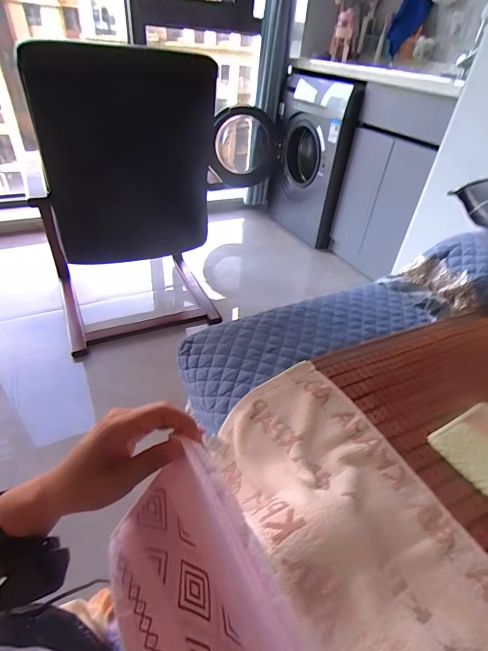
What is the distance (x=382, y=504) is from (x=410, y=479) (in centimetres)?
6.4

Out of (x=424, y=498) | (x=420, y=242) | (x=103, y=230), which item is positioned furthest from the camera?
(x=420, y=242)

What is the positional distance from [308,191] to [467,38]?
85.2 centimetres

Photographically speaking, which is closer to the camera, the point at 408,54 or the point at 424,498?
the point at 424,498

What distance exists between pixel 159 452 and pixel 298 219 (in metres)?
1.87

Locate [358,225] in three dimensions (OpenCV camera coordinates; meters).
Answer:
(0.576, -0.504, 1.791)

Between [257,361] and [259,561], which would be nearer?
[259,561]

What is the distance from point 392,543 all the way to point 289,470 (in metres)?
0.16

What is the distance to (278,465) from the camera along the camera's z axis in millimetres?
569

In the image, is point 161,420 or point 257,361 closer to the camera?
point 161,420

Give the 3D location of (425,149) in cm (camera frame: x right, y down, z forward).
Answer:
(75.0, -72.5, 146.7)

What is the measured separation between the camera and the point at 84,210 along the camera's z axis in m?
1.26

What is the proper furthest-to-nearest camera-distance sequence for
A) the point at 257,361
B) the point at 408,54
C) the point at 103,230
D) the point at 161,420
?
the point at 408,54
the point at 103,230
the point at 257,361
the point at 161,420

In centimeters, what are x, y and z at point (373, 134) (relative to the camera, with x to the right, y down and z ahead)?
(56.9, -84.1, 156.7)

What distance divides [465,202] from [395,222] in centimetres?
66.1

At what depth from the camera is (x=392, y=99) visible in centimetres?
145.0

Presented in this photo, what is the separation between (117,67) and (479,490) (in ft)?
3.39

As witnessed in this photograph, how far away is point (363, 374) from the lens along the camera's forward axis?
724 millimetres

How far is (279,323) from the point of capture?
84.4 centimetres

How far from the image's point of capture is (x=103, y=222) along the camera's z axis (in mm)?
1289

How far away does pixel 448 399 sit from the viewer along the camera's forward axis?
0.69 meters

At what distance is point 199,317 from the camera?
4.687 feet

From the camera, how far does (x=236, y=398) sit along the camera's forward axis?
0.68m
